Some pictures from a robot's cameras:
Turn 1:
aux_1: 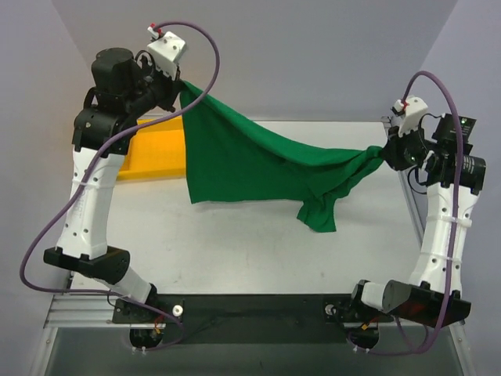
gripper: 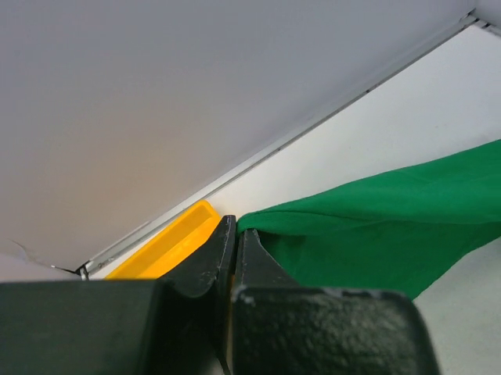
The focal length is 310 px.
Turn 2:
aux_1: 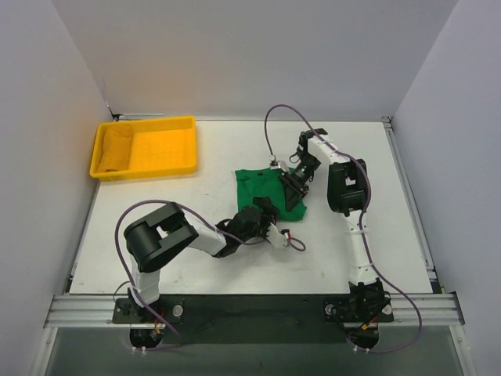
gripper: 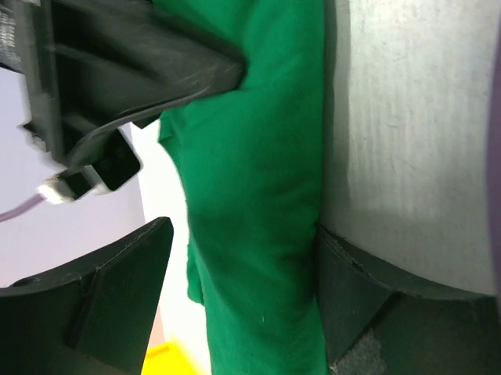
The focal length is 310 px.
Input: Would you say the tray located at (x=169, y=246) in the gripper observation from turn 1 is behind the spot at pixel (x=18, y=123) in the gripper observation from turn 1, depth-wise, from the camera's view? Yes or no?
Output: yes
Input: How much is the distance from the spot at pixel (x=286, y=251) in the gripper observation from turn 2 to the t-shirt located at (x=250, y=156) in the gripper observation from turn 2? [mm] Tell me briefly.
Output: Around 45 millimetres, point to point.
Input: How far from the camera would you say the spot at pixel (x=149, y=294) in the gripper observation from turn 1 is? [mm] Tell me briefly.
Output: That's 34 millimetres.
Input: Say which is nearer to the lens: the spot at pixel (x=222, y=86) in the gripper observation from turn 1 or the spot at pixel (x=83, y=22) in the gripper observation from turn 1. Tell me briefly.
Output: The nearer one is the spot at pixel (x=83, y=22) in the gripper observation from turn 1.
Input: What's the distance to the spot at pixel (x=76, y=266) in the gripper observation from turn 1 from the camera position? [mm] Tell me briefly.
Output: It's about 726 millimetres away.
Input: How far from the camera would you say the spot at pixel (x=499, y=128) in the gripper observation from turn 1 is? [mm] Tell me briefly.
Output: About 614 millimetres.
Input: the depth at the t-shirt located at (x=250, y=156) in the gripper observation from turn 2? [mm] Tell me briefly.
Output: Roughly 123 millimetres.
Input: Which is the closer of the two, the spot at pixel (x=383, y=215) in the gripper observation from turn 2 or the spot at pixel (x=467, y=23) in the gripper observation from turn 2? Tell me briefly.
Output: Looks like the spot at pixel (x=467, y=23) in the gripper observation from turn 2.
